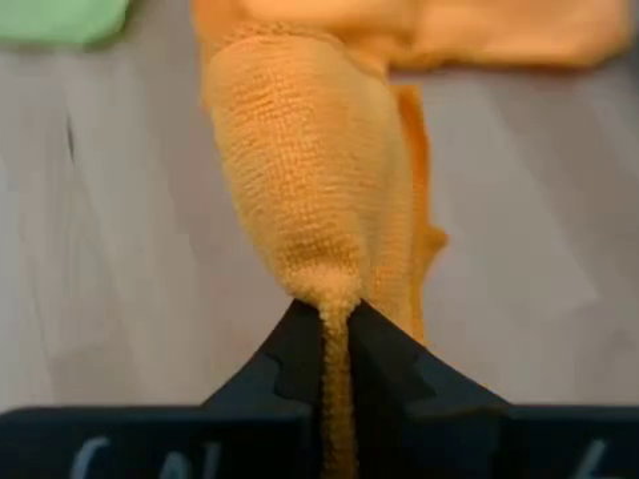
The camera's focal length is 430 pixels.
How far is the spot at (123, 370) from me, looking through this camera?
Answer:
I'd say 221 mm.
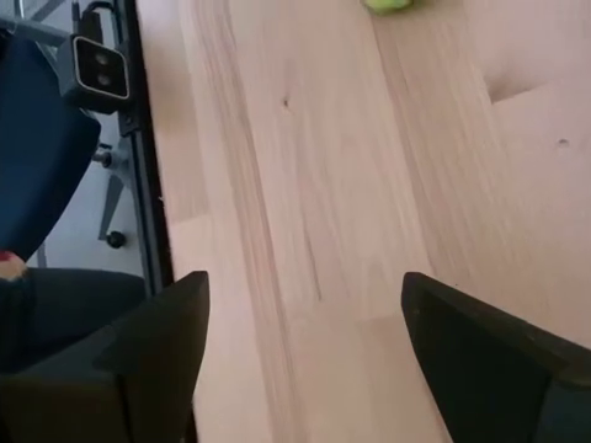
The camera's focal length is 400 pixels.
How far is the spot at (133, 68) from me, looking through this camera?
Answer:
I'd say 326 mm.
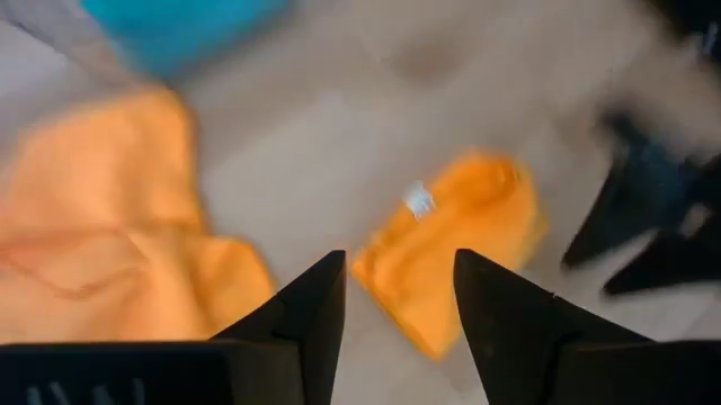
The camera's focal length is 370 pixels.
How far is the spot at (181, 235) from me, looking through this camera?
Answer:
I'd say 280 mm.
